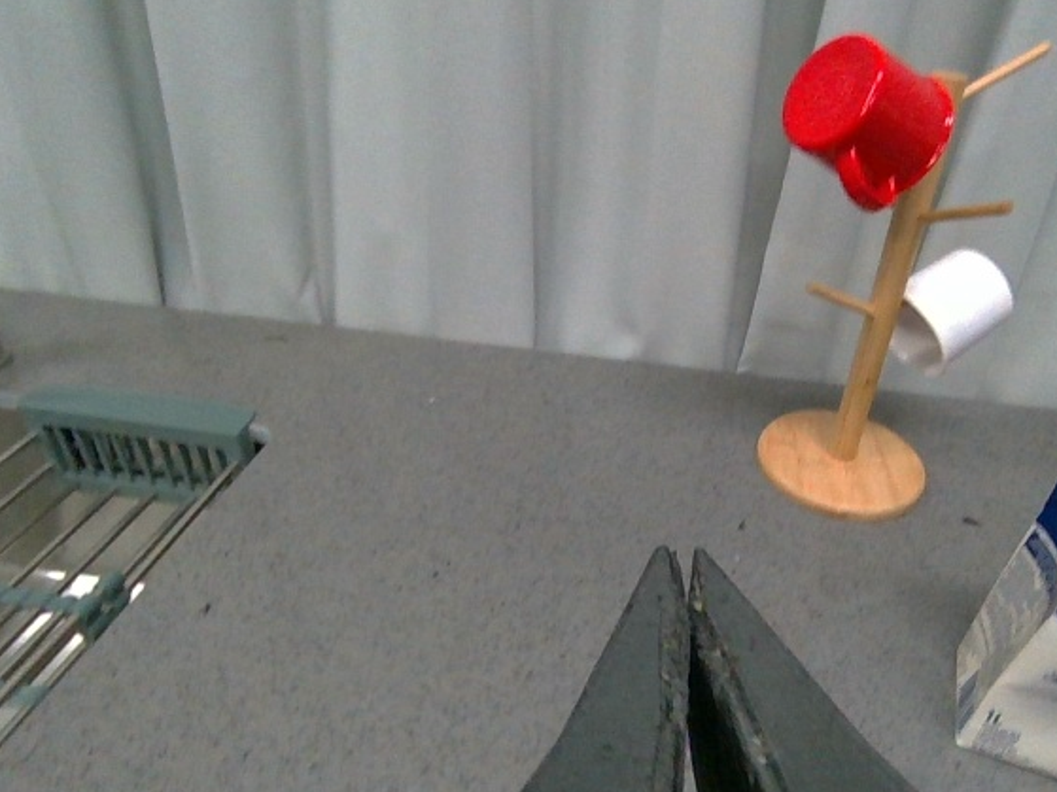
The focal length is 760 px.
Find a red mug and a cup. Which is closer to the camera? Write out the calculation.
Red mug: at (859, 110), depth ≈ 39.3 cm
Cup: at (955, 299), depth ≈ 50.7 cm
Compare the depths: 39.3 < 50.7
Closer: red mug
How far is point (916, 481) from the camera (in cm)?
57.4
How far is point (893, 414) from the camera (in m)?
0.677
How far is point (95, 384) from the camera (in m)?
0.643
